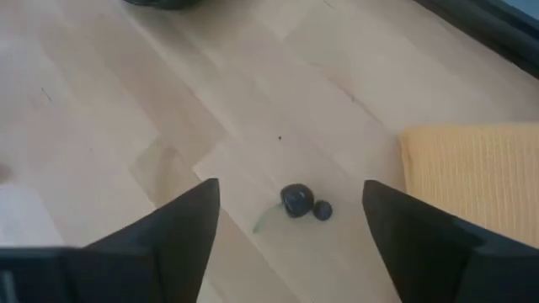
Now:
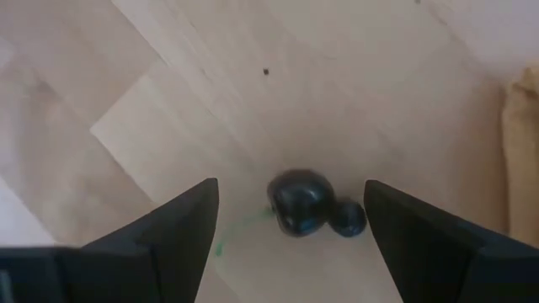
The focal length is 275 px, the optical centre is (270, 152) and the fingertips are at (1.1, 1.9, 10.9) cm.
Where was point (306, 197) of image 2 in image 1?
[298, 195]
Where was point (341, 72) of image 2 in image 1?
[315, 136]
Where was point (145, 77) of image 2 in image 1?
[219, 142]
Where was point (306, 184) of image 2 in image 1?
[298, 189]
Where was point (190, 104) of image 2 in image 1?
[241, 155]
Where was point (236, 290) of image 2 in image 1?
[264, 253]
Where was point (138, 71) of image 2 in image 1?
[216, 139]
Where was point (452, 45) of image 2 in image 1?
[372, 121]
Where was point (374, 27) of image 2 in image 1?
[331, 114]
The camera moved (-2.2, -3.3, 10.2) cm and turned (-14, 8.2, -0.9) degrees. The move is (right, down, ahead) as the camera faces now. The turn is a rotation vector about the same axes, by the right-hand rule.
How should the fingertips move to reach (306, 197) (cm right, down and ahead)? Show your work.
Same point in image 1: (298, 195)
Lens distortion: small
Corrected for the turn = (298, 195) rotated by (14, -8.2, 0.9) degrees = (258, 127)
Parallax in y = 127 − 197 = -70 px
Pixels from centre = 127 − 152 = -25 px
Depth = (focal length × move down − pixels from centre × move ahead) / parallax = (275 × (-3.3) − (-25) × 10.2) / (-70) = (-907.5 − (-255)) / (-70) = -652.5 / (-70) = 9.3 cm
Right of the camera = (x − centre x) × depth / focal length = (306 − 270) × 9.3 / 275 = 1.2 cm
Down from the camera = (y − centre y) × depth / focal length = (197 − 152) × 9.3 / 275 = 1.5 cm
From the fingertips = (right, down, depth) − fingertips = (1.2, 1.5, 9.3) − (1.1, 1.9, 10.9) = (0.1, -0.4, -1.6) cm
Between the fingers? yes
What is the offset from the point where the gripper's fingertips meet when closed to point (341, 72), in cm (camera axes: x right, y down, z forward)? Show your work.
Same point in image 1: (315, 136)
Lens distortion: small
Corrected for the turn = (315, 136) rotated by (14, -8.2, 0.9) degrees = (277, 67)
Parallax in x = 277 − 341 = -64 px
Pixels from centre = 277 − 270 = 7 px
Depth = (focal length × move right − pixels from centre × move ahead) / parallax = (275 × (-2.2) − 7 × 10.2) / (-64) = (-605 − 71.4) / (-64) = -676.4 / (-64) = 10.6 cm
Right of the camera = (x − centre x) × depth / focal length = (341 − 270) × 10.6 / 275 = 2.7 cm
Down from the camera = (y − centre y) × depth / focal length = (72 − 152) × 10.6 / 275 = -3.1 cm
From the fingertips = (right, down, depth) − fingertips = (2.7, -3.1, 10.6) − (1.1, 1.9, 10.9) = (1.6, -5.0, -0.3) cm
Between the fingers? no
